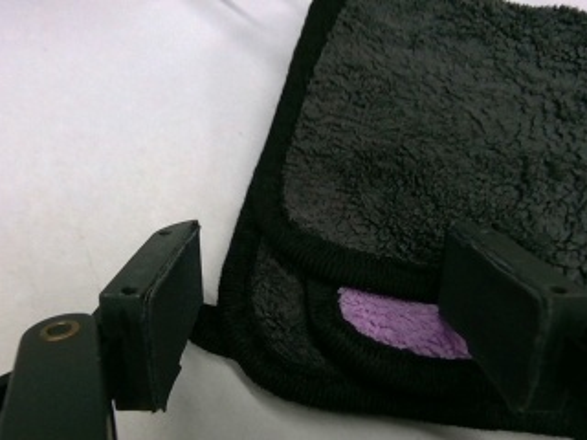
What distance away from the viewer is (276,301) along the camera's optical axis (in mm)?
106

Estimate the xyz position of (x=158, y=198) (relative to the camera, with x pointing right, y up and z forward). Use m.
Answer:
(-0.045, 0.007, 0.132)

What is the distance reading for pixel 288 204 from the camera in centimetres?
9.8

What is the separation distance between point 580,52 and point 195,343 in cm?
15.4

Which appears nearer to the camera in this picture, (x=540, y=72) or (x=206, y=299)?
(x=206, y=299)

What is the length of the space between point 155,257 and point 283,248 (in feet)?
0.106

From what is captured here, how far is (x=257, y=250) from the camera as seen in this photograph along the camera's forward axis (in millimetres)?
97

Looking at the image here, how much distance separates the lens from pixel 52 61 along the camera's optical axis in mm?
159

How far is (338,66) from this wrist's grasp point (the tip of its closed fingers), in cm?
5.7

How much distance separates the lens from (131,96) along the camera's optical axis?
15.2 cm

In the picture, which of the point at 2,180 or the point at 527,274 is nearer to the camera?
the point at 527,274

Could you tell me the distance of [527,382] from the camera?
0.213 feet

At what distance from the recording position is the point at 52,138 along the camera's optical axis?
141 millimetres

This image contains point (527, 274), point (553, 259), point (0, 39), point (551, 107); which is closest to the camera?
point (527, 274)

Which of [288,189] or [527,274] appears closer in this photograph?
[527,274]

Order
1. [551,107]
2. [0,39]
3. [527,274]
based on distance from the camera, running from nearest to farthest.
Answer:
[527,274] < [551,107] < [0,39]

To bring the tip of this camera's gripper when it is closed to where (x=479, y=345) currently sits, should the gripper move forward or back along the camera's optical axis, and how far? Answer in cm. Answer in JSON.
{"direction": "back", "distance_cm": 3.6}

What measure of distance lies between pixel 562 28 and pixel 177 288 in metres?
0.152

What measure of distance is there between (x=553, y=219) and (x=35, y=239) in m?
0.147

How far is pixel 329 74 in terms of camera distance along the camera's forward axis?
124mm

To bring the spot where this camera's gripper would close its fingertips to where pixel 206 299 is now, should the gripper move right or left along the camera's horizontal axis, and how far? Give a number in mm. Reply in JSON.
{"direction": "left", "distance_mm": 30}

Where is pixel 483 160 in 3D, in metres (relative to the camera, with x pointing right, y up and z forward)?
(0.050, 0.016, 0.106)

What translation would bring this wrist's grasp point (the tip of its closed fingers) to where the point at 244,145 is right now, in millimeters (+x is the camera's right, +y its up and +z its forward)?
(-24, 33, 31)

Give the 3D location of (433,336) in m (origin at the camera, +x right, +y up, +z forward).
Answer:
(0.031, -0.025, 0.087)

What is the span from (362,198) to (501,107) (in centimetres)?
5.9

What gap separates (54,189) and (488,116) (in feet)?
0.459

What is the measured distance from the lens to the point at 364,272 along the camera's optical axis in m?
0.092
